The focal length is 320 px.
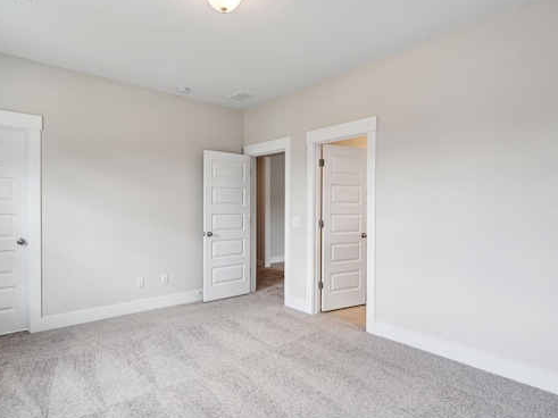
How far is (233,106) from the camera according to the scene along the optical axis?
15.6 feet

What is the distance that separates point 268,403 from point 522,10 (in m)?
3.35

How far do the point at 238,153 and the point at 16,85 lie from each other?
270cm

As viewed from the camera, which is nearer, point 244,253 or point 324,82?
point 324,82

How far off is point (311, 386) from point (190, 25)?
9.76ft

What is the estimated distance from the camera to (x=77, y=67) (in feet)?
10.9

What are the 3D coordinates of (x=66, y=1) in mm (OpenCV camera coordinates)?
(-1549, -1505, 2261)

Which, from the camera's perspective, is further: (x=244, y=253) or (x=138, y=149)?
(x=244, y=253)

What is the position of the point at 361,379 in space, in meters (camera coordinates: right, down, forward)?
(0.62, 1.30, 2.50)

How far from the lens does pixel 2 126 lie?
3.01 metres

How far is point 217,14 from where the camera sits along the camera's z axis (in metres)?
2.49

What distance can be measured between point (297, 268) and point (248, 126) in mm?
2275

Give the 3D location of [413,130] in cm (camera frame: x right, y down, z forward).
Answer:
(124, -74, 313)

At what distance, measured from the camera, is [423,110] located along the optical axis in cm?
307

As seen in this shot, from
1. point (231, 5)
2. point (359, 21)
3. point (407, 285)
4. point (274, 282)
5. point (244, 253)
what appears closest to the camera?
point (231, 5)

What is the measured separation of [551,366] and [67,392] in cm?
343

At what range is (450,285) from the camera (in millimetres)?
2907

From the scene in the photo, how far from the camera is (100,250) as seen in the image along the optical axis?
3.61 m

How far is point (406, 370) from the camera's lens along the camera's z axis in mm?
2664

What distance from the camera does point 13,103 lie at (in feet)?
10.0

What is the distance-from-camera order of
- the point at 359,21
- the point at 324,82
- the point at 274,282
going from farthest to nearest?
the point at 274,282
the point at 324,82
the point at 359,21

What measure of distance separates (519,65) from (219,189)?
3.38 m

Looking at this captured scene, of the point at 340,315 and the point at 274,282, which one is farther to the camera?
the point at 274,282
